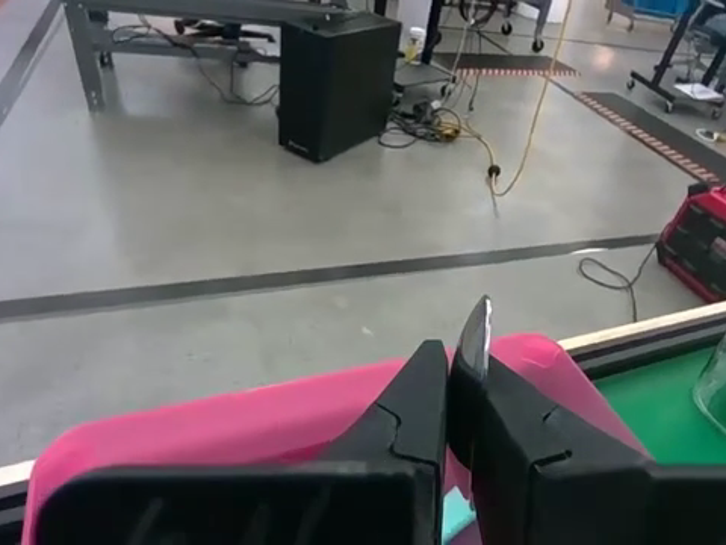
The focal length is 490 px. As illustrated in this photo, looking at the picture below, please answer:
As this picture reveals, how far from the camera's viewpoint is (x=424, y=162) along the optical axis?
242.9cm

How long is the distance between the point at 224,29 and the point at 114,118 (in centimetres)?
75.0

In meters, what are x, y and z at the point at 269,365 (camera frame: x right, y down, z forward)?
(-0.251, 0.255, 1.369)

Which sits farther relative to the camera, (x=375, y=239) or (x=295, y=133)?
(x=295, y=133)

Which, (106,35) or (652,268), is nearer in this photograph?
(652,268)

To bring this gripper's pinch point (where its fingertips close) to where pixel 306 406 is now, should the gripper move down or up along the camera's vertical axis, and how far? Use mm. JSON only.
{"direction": "down", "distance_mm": 47}

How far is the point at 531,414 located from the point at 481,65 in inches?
164.47

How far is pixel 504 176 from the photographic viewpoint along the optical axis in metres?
2.446

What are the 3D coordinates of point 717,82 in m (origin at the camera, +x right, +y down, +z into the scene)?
(2.940, -1.578, 3.792)

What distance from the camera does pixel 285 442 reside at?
0.257 m

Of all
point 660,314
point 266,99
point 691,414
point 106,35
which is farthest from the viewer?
point 266,99

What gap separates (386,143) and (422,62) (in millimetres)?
1039

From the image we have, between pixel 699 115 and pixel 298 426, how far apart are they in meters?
4.494

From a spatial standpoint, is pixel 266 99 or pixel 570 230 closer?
pixel 570 230

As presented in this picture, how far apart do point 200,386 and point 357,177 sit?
4.112ft

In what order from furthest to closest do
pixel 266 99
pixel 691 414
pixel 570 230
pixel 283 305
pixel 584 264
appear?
pixel 266 99 > pixel 570 230 > pixel 584 264 > pixel 283 305 > pixel 691 414

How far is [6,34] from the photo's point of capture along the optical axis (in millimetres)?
2941

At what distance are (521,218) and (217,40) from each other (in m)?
1.780

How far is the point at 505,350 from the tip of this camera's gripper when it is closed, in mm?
183

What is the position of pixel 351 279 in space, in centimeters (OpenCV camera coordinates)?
(-3.4, 2.4, 169.1)

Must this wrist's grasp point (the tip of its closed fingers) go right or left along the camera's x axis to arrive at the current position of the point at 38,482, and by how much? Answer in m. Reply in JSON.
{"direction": "left", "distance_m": 0.141}

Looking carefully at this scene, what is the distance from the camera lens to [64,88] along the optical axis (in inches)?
99.59

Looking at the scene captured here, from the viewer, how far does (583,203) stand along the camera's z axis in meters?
2.327

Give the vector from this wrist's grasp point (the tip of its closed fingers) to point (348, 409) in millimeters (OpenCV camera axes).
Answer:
(-27, 52, 152)

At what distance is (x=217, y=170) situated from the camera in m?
2.123

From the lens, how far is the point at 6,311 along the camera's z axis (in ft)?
4.648

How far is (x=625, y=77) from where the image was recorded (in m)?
4.101
